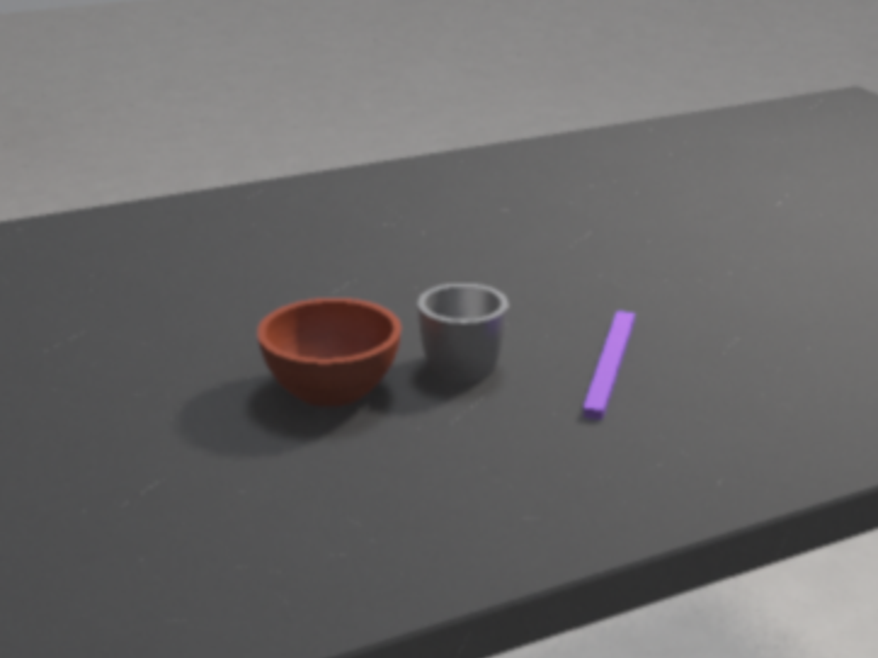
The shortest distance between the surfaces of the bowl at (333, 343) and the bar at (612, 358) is 5 in.
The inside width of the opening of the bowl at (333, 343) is 3 in.
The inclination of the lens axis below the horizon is 27 deg.
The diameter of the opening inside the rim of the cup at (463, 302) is 2 in.
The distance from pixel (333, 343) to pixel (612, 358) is 7 in.
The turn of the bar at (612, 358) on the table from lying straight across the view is 75 deg.
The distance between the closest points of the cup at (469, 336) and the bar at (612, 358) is 2 in.
